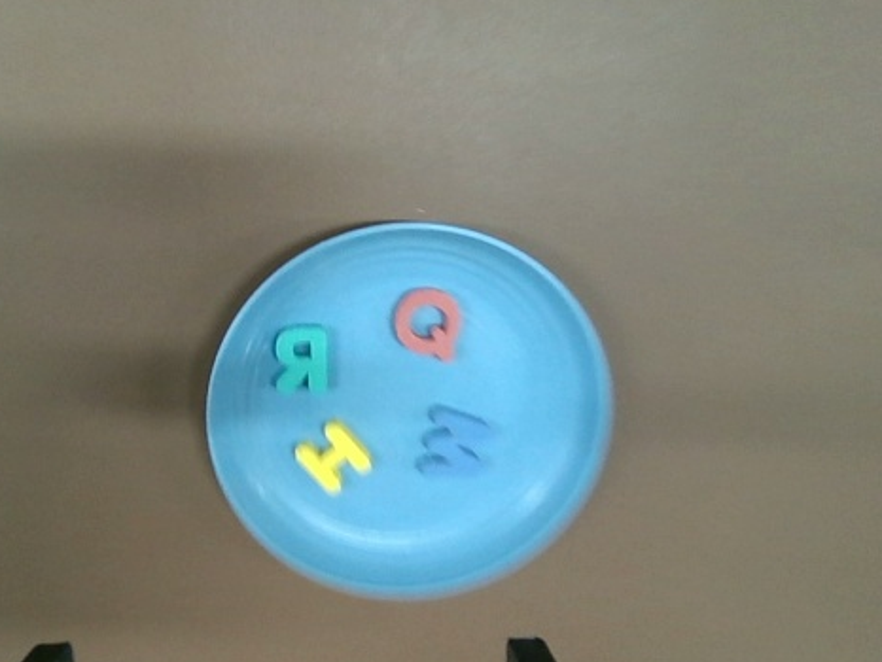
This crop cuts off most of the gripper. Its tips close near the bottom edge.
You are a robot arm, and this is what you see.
In gripper-forward terms, how far away is the blue plate at pixel (529, 475) from the tips? No need to be exact.
224 mm
How far is the blue plate at pixel (529, 475) laterally from where the fingertips are? No need to be exact.
113 mm right
